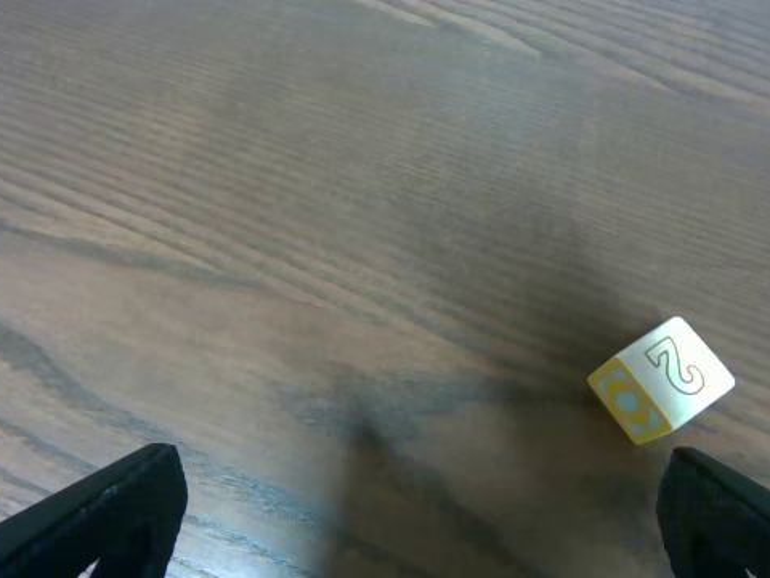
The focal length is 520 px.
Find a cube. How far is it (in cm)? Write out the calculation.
Location: (664, 378)
Endpoints: (614, 414), (708, 347)
Span in the image = √((708 - 614)² + (414 - 347)²) = 115 px
Actual span ≈ 3.9 cm
Depth = focal length · actual span / span in the image = 520 · 3.9 / 115 = 17.6 cm
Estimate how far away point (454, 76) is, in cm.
27.3
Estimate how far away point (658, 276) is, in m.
0.225
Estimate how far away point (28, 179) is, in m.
0.232
